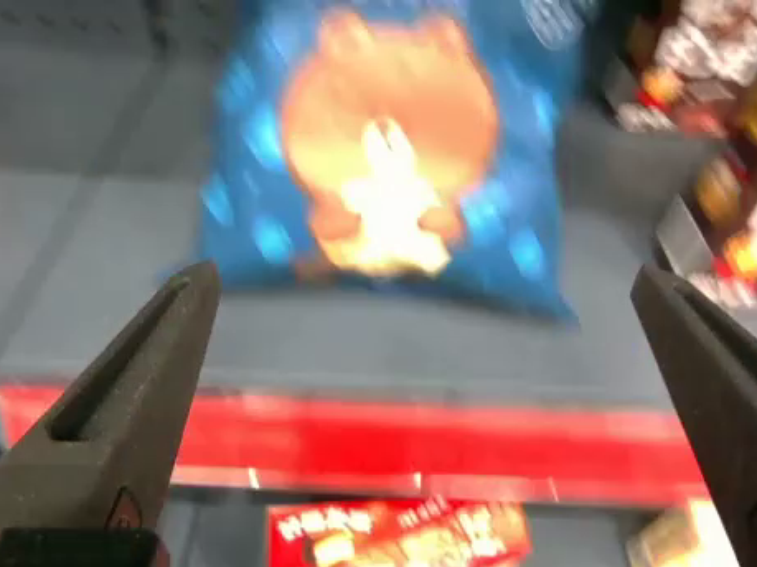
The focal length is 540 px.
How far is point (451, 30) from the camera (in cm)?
20.5
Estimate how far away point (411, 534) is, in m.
0.492
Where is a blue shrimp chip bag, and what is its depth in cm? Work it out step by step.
Location: (381, 188)
Edge pixels: (215, 137), (552, 158)
Size in the image = sqrt((552 - 215)^2 + (158 - 137)^2) = 338 px
Real size: about 14.2 cm
Distance from the camera = focal length * real size / size in the image = 540 * 14.2 / 338 = 22.7 cm
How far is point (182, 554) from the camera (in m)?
0.552
